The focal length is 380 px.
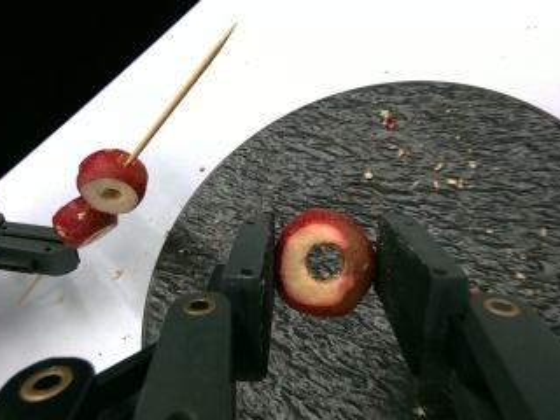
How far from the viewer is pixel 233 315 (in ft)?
0.243

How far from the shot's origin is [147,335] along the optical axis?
0.186 meters

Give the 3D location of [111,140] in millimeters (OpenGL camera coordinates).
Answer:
(-163, 67, -372)

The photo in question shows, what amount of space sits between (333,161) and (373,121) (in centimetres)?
3.1

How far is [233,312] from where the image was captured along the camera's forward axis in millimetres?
74

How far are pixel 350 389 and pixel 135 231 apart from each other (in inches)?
7.58

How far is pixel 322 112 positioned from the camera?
0.223 meters

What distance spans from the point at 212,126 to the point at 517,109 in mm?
214

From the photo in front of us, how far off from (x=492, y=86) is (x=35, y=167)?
0.434m

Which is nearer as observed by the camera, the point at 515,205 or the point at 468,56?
the point at 515,205

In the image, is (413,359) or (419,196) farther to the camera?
(419,196)

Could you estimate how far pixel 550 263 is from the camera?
0.131 meters

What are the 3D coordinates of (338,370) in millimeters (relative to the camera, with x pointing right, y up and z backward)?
(23, -64, -149)

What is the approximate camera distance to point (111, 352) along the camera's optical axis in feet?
0.723

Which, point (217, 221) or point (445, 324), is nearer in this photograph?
point (445, 324)

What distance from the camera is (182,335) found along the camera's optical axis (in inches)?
2.40

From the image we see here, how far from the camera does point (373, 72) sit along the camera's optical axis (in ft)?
0.841

